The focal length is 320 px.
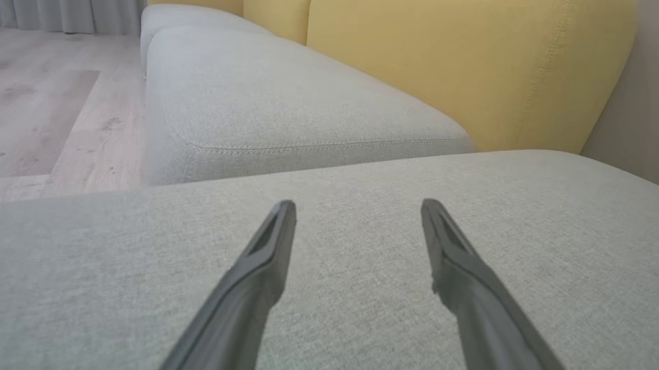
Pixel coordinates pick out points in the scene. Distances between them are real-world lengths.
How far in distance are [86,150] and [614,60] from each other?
4.618 feet

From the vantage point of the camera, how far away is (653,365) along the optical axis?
5.21 inches

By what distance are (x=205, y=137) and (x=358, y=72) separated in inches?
21.47

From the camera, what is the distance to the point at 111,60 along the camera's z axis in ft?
6.748

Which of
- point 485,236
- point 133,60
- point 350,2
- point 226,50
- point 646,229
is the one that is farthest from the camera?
point 133,60

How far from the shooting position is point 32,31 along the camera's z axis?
254.5 centimetres

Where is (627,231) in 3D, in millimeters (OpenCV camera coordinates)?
(254, 40, 246)

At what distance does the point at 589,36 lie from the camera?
0.528 metres

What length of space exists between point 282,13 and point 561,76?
4.658ft

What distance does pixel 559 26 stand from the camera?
52.3cm

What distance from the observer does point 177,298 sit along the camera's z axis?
0.478 ft

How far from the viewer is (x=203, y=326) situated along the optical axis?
6.5cm

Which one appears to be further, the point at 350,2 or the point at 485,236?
the point at 350,2

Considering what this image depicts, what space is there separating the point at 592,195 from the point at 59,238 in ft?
1.445

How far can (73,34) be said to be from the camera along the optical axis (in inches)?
104.23

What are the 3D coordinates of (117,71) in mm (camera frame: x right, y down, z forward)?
(-1171, -632, 1840)

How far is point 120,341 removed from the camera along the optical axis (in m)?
0.125

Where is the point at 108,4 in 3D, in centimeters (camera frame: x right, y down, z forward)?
(-185.7, -151.8, 276.3)

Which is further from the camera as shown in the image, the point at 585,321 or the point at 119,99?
the point at 119,99

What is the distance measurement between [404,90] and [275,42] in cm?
51.5

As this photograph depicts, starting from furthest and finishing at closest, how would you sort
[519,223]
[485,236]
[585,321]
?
[519,223], [485,236], [585,321]

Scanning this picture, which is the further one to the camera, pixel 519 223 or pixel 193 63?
pixel 193 63

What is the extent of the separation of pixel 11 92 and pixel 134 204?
5.623ft
